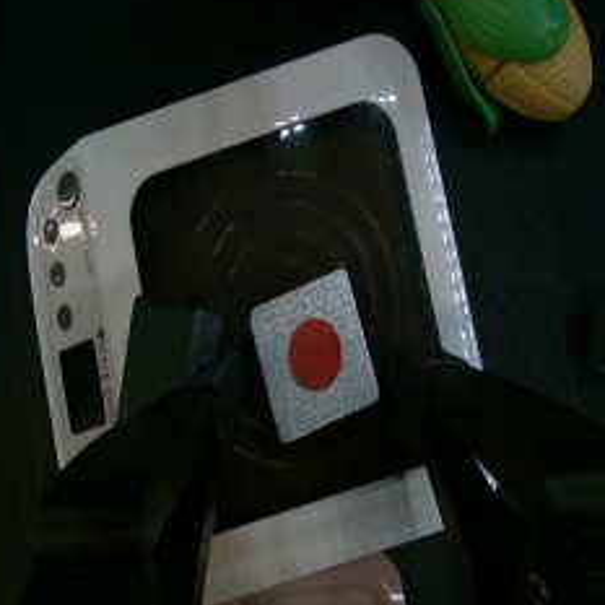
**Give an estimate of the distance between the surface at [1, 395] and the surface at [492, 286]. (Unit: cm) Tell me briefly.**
Somewhere around 24.0 centimeters.

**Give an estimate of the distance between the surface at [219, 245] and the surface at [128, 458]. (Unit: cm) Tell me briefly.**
Somewhere around 10.1 centimeters.

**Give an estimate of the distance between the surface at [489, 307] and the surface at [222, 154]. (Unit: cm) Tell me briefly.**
Somewhere around 13.5 centimeters.

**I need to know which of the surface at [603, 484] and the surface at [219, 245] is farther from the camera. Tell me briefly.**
That would be the surface at [219, 245].

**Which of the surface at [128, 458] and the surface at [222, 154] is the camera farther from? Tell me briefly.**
It would be the surface at [222, 154].

